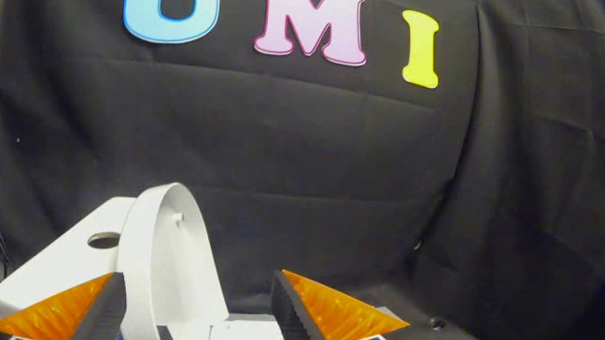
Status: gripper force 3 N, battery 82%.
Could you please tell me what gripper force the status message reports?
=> 3 N
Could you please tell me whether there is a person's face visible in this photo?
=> No, there is no face visible in the photo.
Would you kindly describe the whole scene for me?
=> A black cloth hangs as a backdrop, with blue, pink and yellow letter shapes along the top. A white object with a curved rim and an oval hole is at the lower left, and two orange and black gripper fingers show at the bottom.
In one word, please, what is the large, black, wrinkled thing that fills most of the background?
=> Cloth
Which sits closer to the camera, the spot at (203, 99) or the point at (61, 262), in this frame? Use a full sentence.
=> Between the spot at (203, 99) and the point at (61, 262), the one that comes first in depth is the point at (61, 262).
